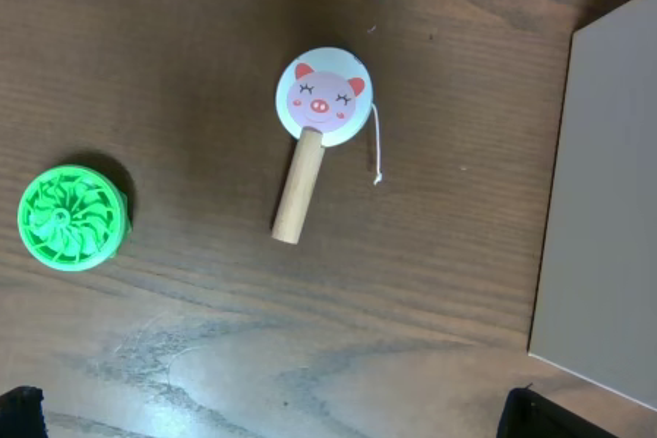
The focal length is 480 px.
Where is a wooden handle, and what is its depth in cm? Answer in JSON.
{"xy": [309, 150], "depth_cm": 24.2}
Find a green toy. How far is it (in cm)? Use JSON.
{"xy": [75, 224], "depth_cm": 23.0}
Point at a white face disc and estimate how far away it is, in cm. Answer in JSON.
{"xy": [325, 84], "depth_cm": 24.1}
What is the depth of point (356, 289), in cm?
26.6
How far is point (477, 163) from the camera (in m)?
0.268
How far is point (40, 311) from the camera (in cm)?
25.6
